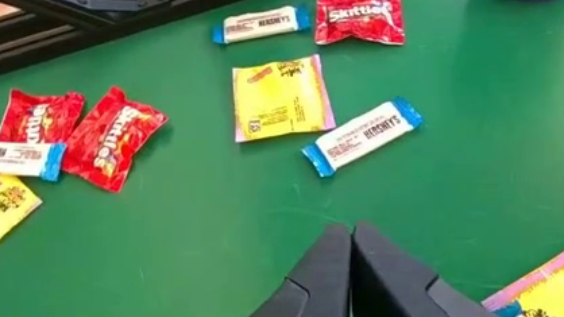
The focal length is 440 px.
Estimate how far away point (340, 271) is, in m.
0.077
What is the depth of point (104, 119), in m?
0.369
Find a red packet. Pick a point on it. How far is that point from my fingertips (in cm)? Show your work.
Where the fingertips would meet: at (354, 241), depth ≈ 10.9 cm
Red packet: at (109, 136), depth ≈ 35.6 cm
Forward = object depth − fingertip depth = 35.6 − 10.9 = 24.7 cm
Right of the fingertips ≈ -17.5 cm
Down from the fingertips ≈ -4.3 cm
Straight-line distance = √(forward² + right² + down²) = √(24.7² + (-17.5)² + (-4.3)²) = 30.6 cm
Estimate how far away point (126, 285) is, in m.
0.307
